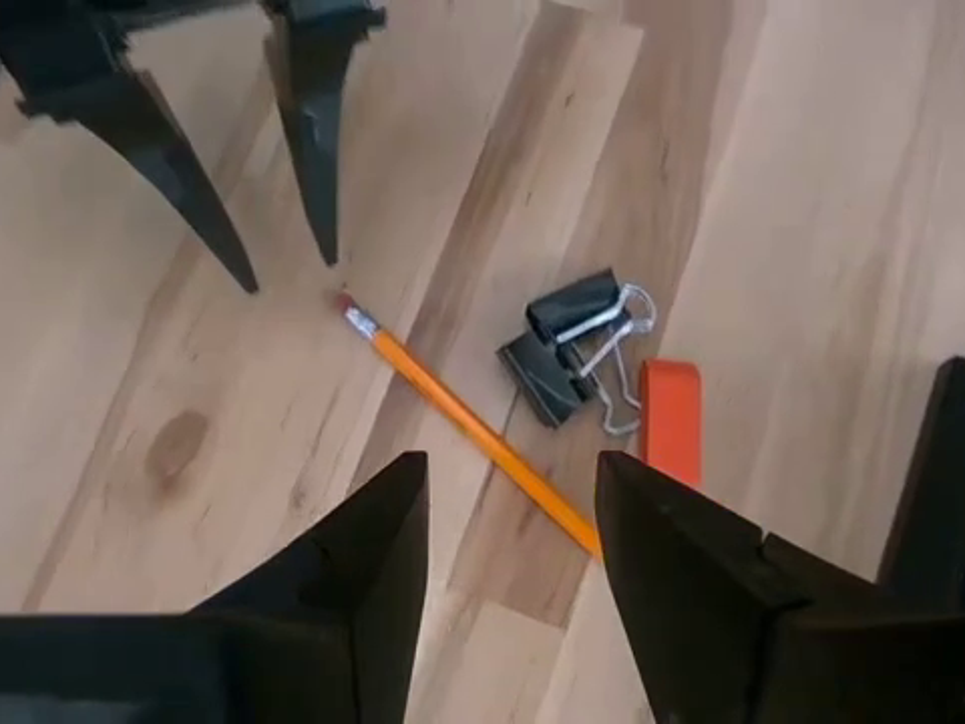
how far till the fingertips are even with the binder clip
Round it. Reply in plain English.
Something like 5 in.
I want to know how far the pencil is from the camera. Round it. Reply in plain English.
Roughly 9 in from the viewpoint.
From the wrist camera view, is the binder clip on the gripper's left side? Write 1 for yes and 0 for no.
0
